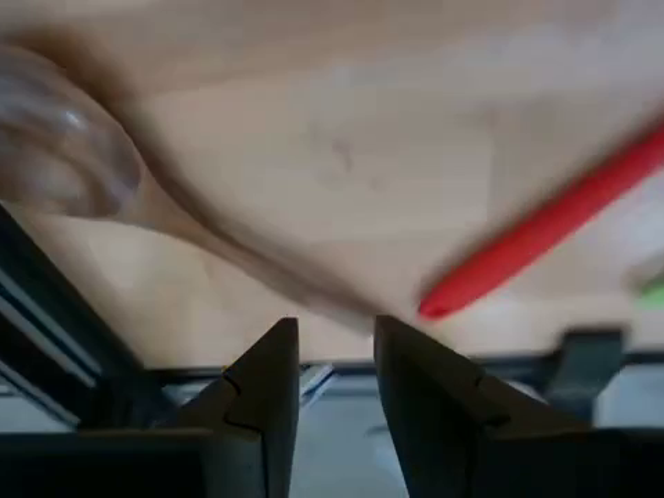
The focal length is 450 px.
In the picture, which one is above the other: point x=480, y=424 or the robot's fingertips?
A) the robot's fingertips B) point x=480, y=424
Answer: A
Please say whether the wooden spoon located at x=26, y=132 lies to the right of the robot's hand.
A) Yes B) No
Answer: B
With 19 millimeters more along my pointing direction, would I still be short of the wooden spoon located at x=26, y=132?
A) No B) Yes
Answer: B
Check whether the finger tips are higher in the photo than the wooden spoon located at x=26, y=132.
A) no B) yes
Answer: A
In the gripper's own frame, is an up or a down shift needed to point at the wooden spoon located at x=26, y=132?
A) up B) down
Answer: A
